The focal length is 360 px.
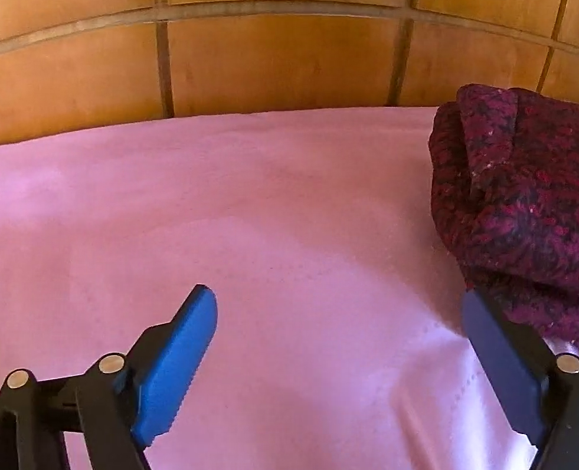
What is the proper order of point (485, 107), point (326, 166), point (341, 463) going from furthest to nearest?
1. point (326, 166)
2. point (485, 107)
3. point (341, 463)

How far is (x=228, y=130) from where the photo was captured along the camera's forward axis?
446mm

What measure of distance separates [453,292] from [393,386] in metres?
0.090

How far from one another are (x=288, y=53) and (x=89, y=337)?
439 millimetres

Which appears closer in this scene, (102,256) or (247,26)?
(102,256)

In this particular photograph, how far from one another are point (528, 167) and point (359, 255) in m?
0.138

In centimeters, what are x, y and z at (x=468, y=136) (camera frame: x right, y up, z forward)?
(12.5, 6.8, 22.8)

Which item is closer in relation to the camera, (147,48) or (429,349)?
(429,349)

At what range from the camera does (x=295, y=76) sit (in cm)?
50.1

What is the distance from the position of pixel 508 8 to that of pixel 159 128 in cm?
60.6

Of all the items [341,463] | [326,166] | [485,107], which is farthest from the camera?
[326,166]

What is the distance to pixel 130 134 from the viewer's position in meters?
0.440

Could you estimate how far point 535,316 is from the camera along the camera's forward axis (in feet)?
0.624

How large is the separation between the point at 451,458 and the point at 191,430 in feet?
0.464

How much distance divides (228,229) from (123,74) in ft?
1.059

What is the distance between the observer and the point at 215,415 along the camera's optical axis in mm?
184

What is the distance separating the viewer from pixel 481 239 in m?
0.168

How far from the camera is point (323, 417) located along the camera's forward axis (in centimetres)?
18.3

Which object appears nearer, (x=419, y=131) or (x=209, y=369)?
(x=209, y=369)

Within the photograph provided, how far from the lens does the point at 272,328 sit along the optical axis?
22.8cm

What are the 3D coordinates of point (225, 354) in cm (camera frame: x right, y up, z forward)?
(-4.1, -7.3, 21.3)

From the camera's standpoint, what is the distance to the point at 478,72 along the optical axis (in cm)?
54.1

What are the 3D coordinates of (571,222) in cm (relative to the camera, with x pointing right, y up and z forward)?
(15.5, 0.3, 15.8)
